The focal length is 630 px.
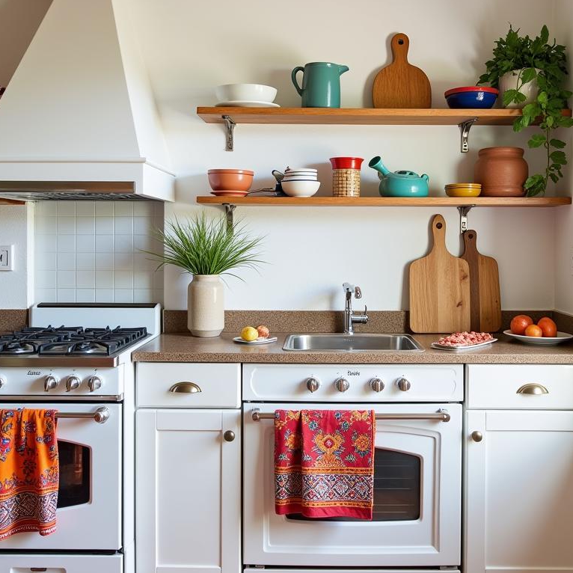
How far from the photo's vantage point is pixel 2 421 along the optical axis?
83.3 inches

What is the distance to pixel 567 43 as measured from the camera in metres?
2.43

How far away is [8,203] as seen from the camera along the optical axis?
2703 millimetres

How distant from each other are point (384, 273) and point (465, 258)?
35 cm

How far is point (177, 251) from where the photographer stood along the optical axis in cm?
260

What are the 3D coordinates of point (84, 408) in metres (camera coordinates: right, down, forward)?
(-0.67, 0.41, 2.17)

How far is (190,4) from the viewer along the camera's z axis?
8.81 feet

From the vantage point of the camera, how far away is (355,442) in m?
2.12

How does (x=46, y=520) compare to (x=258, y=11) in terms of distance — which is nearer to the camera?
(x=46, y=520)

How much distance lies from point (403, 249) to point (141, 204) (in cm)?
117

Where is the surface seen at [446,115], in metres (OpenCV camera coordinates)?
(0.63, -0.67, 2.43)

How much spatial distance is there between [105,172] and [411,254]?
1.29 meters

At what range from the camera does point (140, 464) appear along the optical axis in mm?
2247

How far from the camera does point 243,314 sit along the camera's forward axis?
2.74 m

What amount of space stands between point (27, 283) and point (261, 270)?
1001 millimetres

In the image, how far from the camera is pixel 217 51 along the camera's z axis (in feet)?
8.82

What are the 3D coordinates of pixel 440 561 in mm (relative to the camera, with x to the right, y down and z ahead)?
(538, 953, 2206)

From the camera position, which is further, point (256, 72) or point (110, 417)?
point (256, 72)

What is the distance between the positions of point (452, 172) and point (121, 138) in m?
1.36

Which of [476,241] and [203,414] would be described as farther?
[476,241]

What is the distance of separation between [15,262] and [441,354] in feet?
5.99
